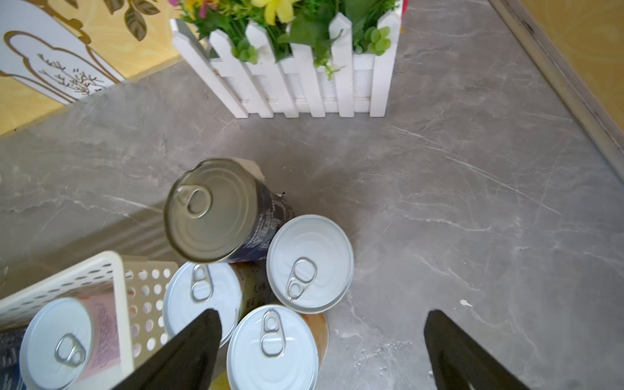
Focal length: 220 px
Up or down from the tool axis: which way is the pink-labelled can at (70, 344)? Shift down.
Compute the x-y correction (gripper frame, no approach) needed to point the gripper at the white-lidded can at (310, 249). Move the gripper 0.8cm to the left and 3.4cm down.
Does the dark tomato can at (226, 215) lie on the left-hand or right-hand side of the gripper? Left, that's it.
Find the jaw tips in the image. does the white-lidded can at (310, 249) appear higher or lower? The white-lidded can at (310, 249) is higher in the image.
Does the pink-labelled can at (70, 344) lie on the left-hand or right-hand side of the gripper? Left, that's it.
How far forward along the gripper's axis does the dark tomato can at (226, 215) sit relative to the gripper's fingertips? About 7.1cm, forward only.
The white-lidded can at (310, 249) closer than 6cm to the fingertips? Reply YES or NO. NO
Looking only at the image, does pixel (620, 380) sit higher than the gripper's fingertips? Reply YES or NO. NO.
